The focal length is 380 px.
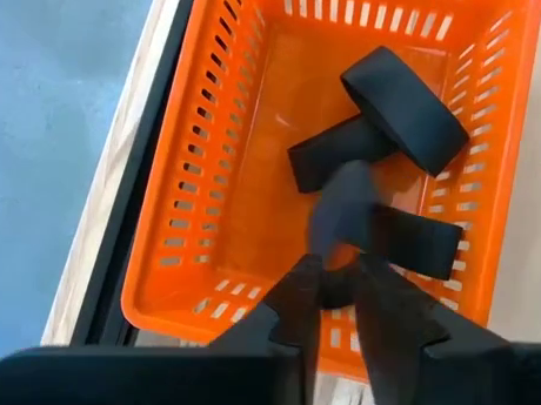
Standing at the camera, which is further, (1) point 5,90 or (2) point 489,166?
(1) point 5,90

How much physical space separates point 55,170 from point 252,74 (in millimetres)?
803

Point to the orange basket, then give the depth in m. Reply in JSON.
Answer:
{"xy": [221, 167], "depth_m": 0.162}

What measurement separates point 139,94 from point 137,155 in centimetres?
3.1

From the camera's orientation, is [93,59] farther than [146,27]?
Yes

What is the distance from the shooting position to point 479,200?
0.118 metres

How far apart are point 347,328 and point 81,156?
83.0 centimetres

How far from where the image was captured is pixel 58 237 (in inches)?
32.55

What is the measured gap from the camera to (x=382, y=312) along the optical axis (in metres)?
0.075

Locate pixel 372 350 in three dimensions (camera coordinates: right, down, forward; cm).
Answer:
(2.3, 3.3, 8.4)

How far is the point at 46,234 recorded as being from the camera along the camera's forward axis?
0.833 metres

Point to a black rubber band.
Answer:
(336,214)

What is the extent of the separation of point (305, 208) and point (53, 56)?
90.6 centimetres

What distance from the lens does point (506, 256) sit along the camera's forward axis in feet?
0.517

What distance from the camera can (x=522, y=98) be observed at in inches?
4.34

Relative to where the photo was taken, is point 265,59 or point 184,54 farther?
point 265,59

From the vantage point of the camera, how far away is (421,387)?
0.058 metres

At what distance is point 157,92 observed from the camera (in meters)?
0.178

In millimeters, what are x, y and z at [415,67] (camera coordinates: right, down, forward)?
(66, -62, 169)
